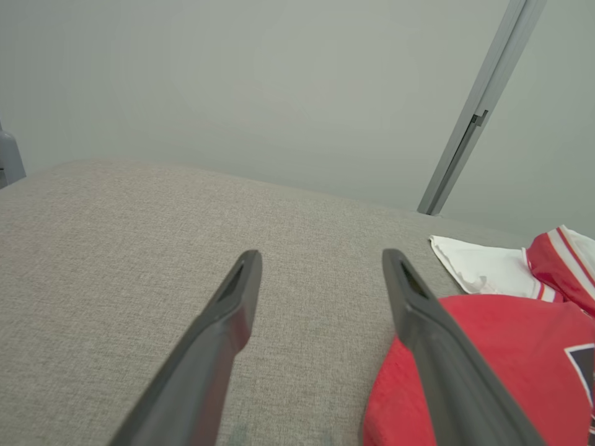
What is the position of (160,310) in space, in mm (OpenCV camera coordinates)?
(-90, 58, 211)

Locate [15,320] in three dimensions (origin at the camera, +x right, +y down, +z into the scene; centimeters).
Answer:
(-16.9, 5.8, 19.2)

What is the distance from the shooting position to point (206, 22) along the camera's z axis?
546 millimetres

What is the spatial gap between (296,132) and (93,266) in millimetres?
486

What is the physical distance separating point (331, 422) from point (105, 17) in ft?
2.331

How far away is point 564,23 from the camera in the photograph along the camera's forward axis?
1.635 feet

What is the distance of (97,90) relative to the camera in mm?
621

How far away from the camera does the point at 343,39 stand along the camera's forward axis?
21.49 inches

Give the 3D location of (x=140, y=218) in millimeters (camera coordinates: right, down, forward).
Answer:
(-145, -4, 297)

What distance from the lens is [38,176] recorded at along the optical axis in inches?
14.14

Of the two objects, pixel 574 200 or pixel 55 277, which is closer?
pixel 55 277

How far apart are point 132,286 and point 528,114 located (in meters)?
0.761

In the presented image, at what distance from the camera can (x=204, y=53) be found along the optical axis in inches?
22.61

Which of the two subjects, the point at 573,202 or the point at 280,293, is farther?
the point at 573,202

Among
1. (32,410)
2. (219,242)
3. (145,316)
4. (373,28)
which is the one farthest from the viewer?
(373,28)

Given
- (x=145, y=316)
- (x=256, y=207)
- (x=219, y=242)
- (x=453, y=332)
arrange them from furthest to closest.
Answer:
(x=256, y=207) > (x=219, y=242) > (x=145, y=316) > (x=453, y=332)

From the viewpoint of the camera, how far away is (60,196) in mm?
317

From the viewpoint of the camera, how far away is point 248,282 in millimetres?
91

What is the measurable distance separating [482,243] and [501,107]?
0.391 metres

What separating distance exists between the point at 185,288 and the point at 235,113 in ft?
1.588

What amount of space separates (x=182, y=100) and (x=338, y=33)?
0.328m

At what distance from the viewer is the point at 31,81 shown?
618 mm
